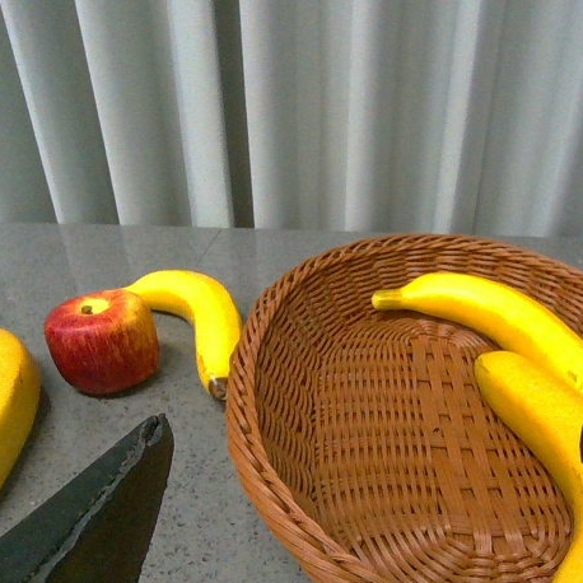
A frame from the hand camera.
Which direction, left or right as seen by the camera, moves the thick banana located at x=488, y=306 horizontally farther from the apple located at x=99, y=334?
right

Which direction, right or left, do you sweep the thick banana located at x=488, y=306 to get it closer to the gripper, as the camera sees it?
left

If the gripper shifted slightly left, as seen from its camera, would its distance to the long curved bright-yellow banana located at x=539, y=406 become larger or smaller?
larger

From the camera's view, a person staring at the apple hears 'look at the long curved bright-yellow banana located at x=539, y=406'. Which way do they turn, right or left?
right

